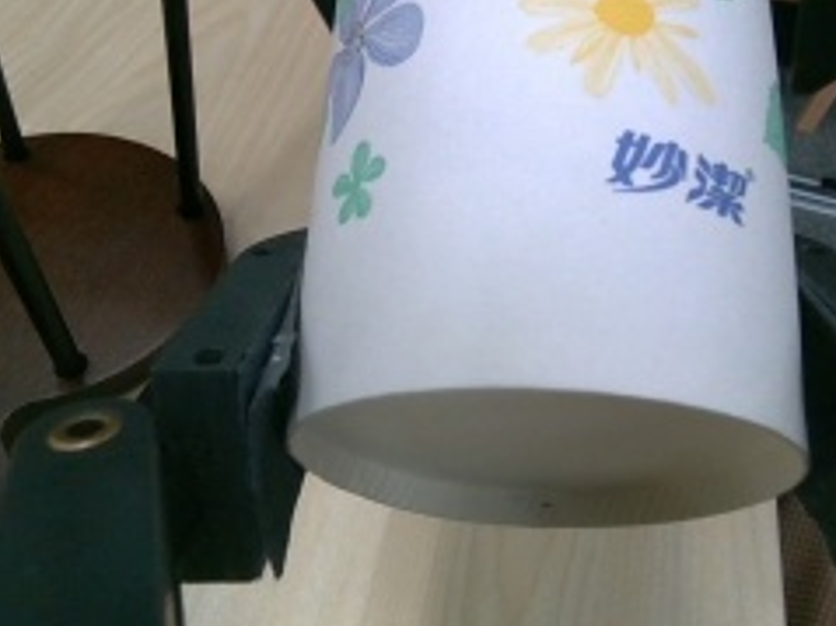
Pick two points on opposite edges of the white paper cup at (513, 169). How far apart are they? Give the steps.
Physical size ≈ 4.5 cm
Edges: (320, 169), (785, 169)
Size in pixels = 785 − 320 = 465 px
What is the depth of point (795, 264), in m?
0.07
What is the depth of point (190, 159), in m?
0.23
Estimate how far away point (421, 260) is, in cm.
6.2
